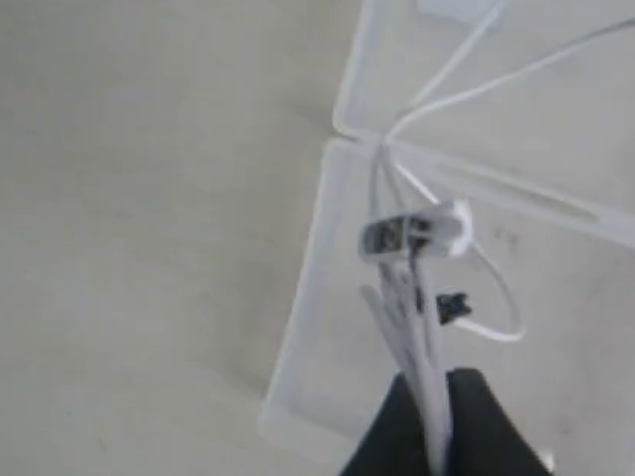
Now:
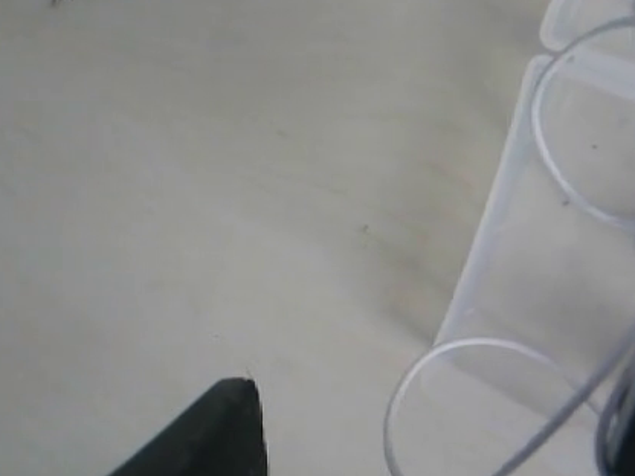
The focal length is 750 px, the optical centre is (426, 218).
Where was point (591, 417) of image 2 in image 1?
hidden
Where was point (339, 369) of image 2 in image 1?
[183, 428]
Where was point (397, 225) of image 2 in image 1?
[228, 288]
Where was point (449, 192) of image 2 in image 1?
[272, 257]
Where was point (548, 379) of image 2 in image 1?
[366, 410]
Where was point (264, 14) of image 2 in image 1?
[98, 110]
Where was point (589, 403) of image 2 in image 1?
hidden
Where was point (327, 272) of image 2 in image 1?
[167, 338]
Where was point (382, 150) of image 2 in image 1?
[211, 224]
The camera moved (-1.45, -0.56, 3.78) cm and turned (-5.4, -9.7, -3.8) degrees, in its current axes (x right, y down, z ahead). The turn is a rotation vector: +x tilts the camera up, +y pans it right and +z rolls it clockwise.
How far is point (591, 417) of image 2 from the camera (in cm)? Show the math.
In image 1: hidden, so can't triangulate
Depth by eye: about 19.7 cm
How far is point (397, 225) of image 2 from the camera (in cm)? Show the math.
In image 1: (228, 288)
Lens distortion: small
Corrected for the turn = (228, 288) rotated by (5.4, 9.7, 3.8) degrees = (358, 207)
Parallax in x = 358 - 397 = -39 px
Pixels from centre = 358 - 426 = -68 px
Depth = (focal length * move right - pixels from centre * move ahead) / parallax = (750 * (-1.45) - (-68) * 3.78) / (-39) = (-1087.5 - (-257.04)) / (-39) = -830.46 / (-39) = 21.3 cm
